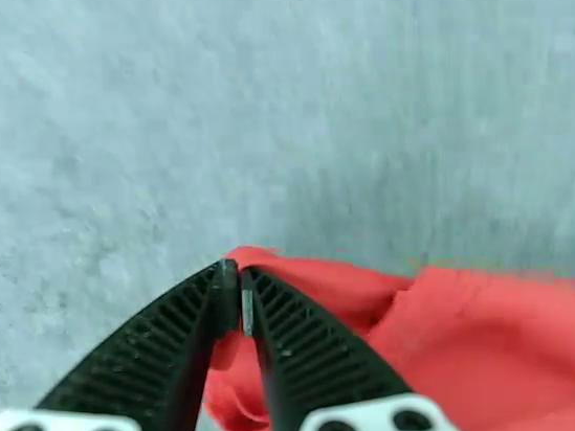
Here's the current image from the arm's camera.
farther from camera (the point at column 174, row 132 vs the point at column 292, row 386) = point at column 174, row 132
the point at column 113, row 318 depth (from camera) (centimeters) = 20.8
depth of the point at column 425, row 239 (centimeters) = 23.6
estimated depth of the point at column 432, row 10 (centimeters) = 24.5
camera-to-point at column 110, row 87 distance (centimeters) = 21.7
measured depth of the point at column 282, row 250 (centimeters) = 22.5
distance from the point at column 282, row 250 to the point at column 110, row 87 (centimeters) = 11.1
